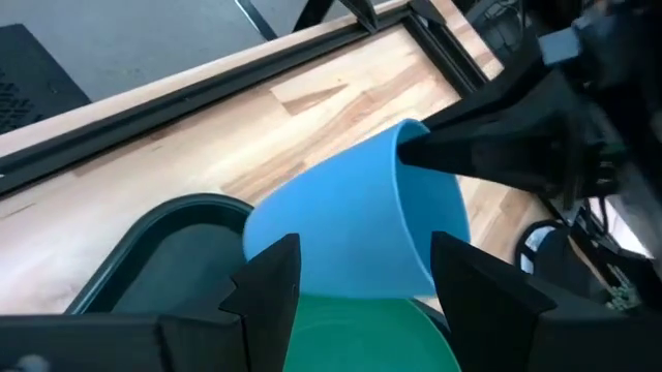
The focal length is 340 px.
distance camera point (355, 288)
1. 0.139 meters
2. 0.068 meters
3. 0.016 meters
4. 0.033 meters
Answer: 1.
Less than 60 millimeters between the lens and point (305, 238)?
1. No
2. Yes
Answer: 1.
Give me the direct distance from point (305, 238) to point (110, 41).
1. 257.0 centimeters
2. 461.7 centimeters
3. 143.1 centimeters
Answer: 3.
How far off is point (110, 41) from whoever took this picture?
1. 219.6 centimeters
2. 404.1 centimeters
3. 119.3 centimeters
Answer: 3.
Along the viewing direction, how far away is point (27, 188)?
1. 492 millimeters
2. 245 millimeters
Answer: 2.
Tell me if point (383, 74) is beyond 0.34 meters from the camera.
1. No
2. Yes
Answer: 2.
